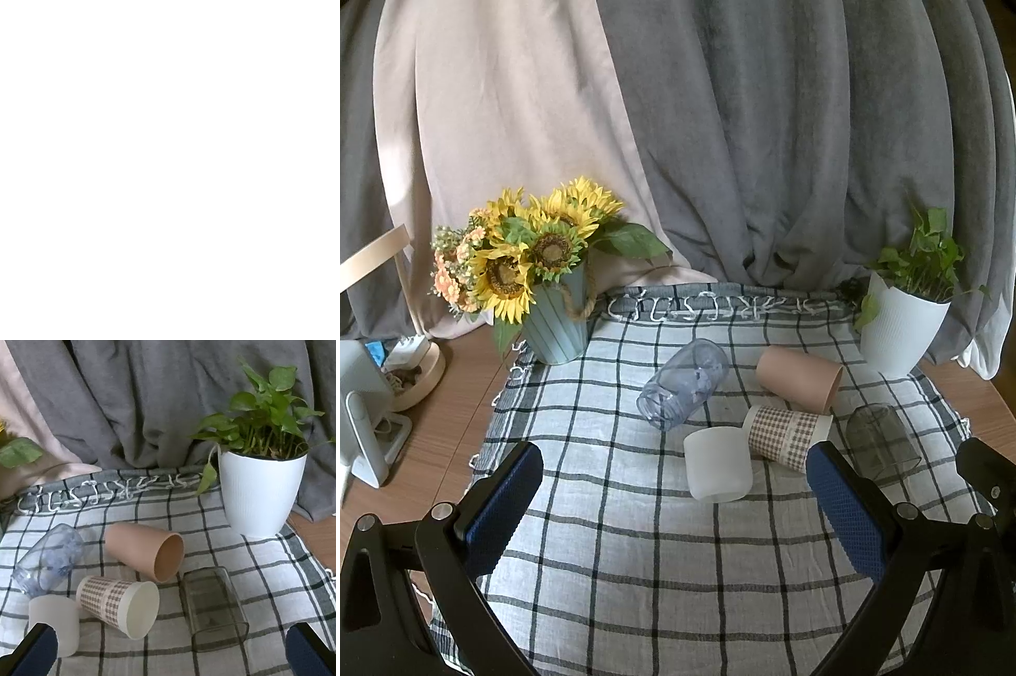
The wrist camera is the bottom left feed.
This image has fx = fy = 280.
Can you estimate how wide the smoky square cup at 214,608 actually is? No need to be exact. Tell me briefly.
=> The smoky square cup at 214,608: about 8 cm.
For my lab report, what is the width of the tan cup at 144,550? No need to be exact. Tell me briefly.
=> Around 6 cm, I'd say.
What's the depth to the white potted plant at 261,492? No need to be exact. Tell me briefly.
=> Roughly 37 cm from the viewpoint.
